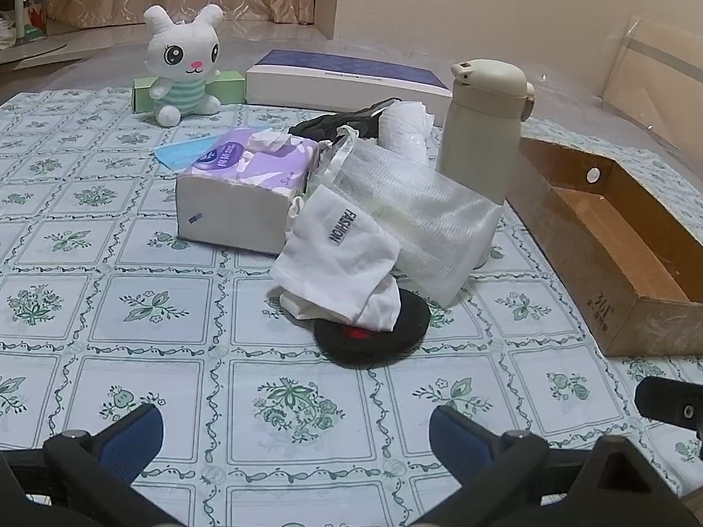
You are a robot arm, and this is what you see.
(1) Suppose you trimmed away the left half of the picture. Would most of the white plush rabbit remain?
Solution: no
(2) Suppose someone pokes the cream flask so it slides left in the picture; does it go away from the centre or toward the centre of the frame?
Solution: toward the centre
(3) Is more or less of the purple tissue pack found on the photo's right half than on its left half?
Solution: less
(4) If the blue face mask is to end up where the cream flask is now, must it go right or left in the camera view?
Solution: right
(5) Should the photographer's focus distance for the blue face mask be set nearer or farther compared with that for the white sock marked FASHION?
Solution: farther
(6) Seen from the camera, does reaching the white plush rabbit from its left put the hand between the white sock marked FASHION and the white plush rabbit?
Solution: no
